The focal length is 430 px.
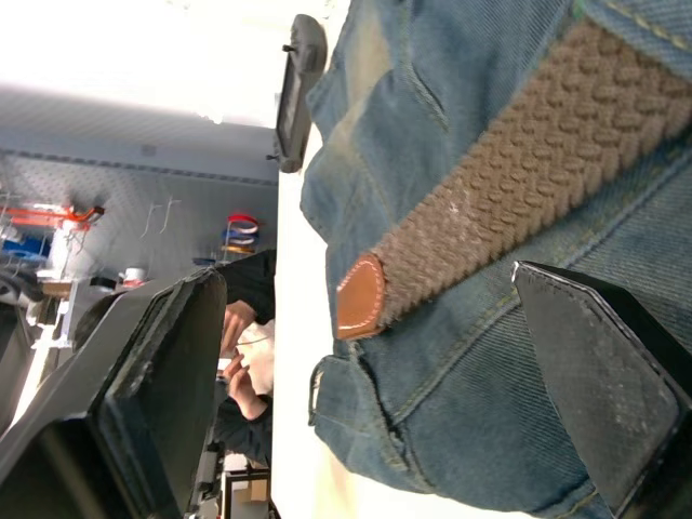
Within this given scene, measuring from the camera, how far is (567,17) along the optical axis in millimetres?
101

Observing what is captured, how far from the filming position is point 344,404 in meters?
0.25

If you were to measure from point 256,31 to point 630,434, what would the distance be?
68.6 cm

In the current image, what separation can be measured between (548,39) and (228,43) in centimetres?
72.4

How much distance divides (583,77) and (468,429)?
104mm

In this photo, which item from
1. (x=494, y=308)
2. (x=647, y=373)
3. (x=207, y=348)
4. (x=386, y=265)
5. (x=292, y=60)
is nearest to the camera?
(x=647, y=373)

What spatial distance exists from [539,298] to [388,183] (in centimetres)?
13.4

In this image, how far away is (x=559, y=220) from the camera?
0.342 ft

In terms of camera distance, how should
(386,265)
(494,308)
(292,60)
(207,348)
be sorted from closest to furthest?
(207,348) → (494,308) → (386,265) → (292,60)

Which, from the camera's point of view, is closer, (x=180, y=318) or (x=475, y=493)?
(x=180, y=318)

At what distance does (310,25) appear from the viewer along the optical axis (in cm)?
55.5

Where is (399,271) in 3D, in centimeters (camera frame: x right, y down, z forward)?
(2.1, 0.6, 16.9)

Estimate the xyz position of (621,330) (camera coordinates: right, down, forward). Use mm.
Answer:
(44, 12, 67)

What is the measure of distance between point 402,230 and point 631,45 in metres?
0.10

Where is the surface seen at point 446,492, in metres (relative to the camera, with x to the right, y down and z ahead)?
(0.034, 0.081, 0.143)

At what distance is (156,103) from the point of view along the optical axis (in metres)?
0.86

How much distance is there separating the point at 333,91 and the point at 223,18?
0.996ft

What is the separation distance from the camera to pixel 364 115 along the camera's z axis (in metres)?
0.24

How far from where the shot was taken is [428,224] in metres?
0.15

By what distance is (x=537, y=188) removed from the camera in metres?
0.11

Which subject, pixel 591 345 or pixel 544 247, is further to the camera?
pixel 544 247

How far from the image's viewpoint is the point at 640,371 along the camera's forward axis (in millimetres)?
62
